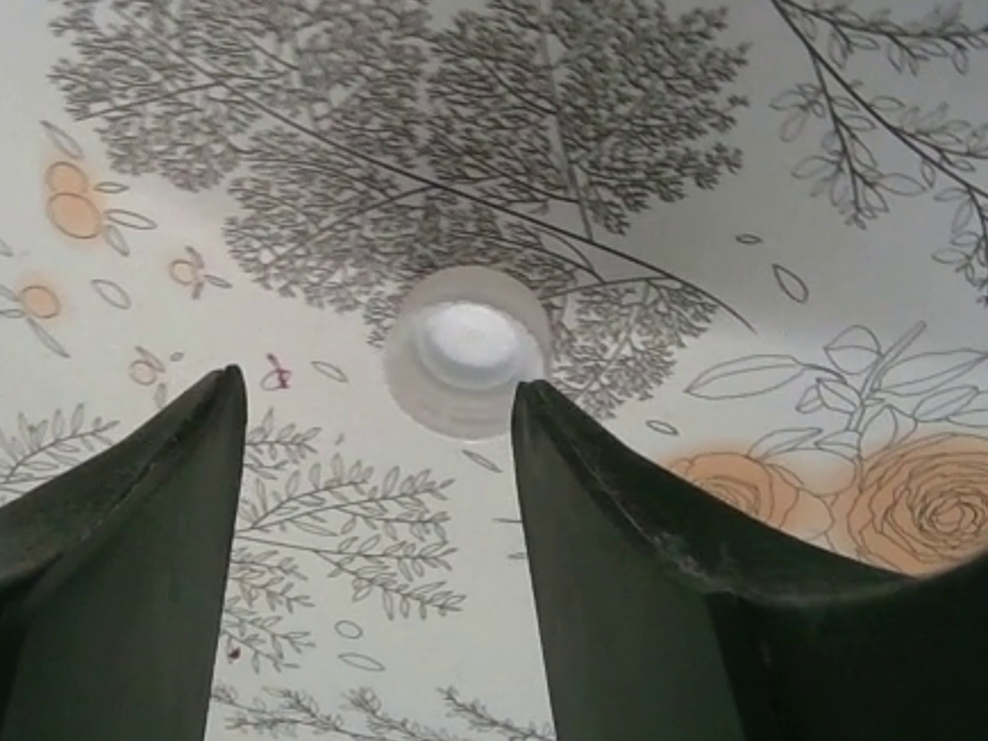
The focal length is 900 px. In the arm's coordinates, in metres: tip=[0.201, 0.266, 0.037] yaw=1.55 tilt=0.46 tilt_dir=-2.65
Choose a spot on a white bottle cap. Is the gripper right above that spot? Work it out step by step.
White bottle cap: pixel (466, 351)
Going straight down, the gripper lands at: (411, 317)
Gap right in the picture ≈ 0.010 m
Gap up in the picture ≈ -0.007 m
Picture right, in the arm's axes = (cos(yaw), sin(yaw)) = (cos(1.55), sin(1.55)) = (0.021, 1.000)
Picture up, in the arm's axes = (-sin(yaw), cos(yaw)) = (-1.000, 0.021)
Move = gap right × picture right + gap up × picture up = 0.010 × (0.021, 1.000) + (-0.007) × (-1.000, 0.021) = (0.007, 0.010) m
Target = tip + move = (0.201, 0.266) + (0.007, 0.010) = (0.208, 0.276) m
Distance to move = √(0.007² + 0.010²) = 0.012 m
Lined up (within 0.02 m)? 0.012 < 0.02, so yes
